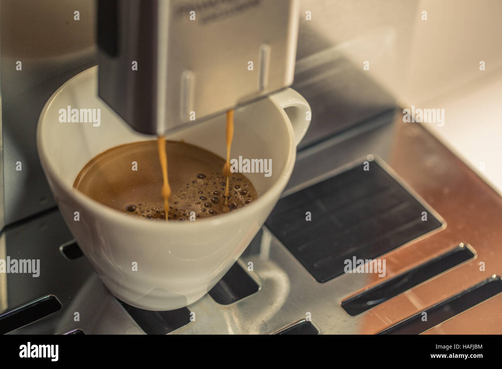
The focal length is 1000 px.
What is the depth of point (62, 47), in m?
0.396
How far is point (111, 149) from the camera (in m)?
0.416
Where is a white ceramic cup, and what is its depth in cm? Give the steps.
Location: (157, 241)
Edge pixels: (60, 207), (287, 179)
Span in pixels = sqrt((287 - 60)^2 + (207 - 179)^2) = 229 px
Real span: about 8.7 cm
Depth = focal length * real span / span in pixels = 1000 * 8.7 / 229 = 38.0 cm
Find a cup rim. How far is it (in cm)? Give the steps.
Location: (157, 224)
Edge pixels: (40, 161), (281, 192)
Span in pixels = sqrt((281 - 40)^2 + (192 - 161)^2) = 243 px
Real span: about 8.7 cm
Depth = focal length * real span / span in pixels = 1000 * 8.7 / 243 = 35.8 cm
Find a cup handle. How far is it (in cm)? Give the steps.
Location: (294, 111)
Edge pixels: (284, 88), (304, 134)
Span in pixels = sqrt((304 - 284)^2 + (134 - 88)^2) = 50 px
Real span: about 2.0 cm
Depth = focal length * real span / span in pixels = 1000 * 2.0 / 50 = 40.0 cm
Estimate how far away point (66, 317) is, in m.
0.396
